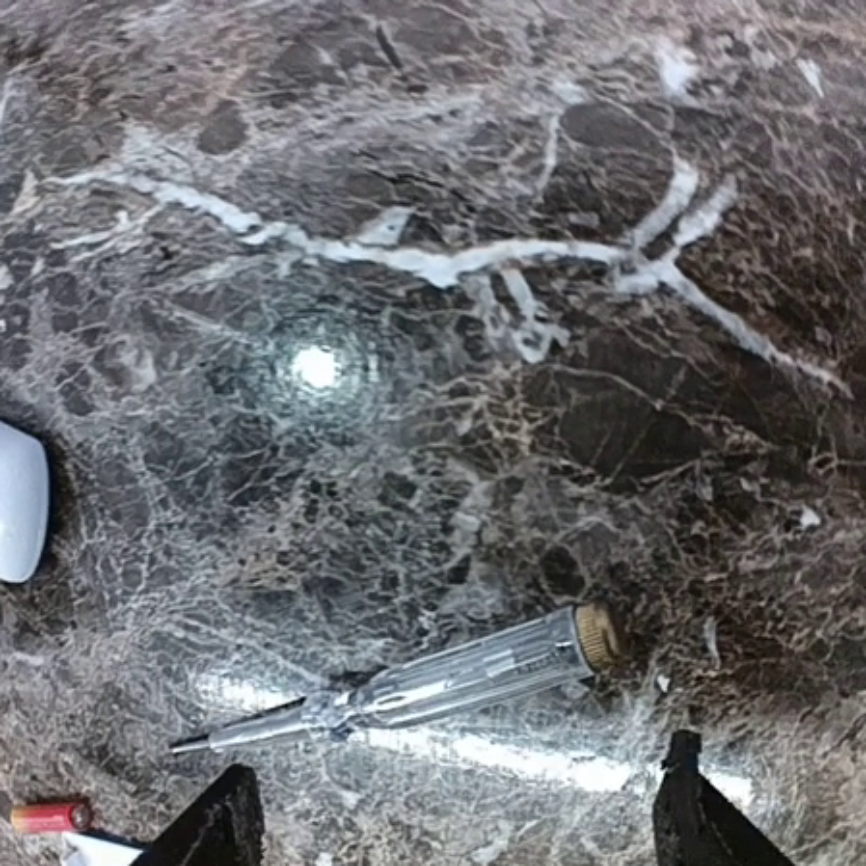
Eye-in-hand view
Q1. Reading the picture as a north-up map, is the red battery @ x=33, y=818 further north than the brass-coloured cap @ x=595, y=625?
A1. no

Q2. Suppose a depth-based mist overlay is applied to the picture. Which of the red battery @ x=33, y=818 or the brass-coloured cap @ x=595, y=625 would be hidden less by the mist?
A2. the brass-coloured cap

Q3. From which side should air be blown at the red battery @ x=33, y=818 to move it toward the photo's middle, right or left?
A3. left

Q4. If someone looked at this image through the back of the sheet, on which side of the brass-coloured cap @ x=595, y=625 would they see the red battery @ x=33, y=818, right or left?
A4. right

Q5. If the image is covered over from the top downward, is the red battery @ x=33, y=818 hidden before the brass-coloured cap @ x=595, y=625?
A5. no

